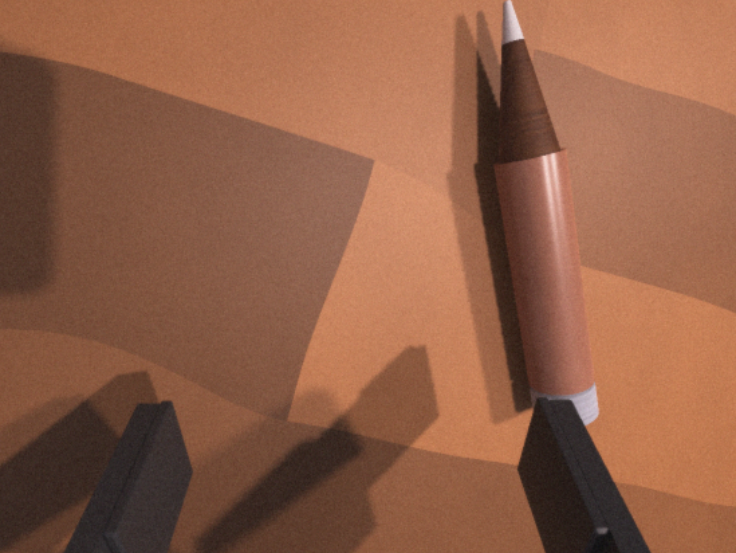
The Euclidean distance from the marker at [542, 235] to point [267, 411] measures 3 inches.
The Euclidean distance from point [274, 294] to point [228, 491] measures 2 inches.
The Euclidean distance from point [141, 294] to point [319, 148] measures 2 inches.
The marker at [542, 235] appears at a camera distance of 5 inches.
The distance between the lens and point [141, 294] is 4 inches.
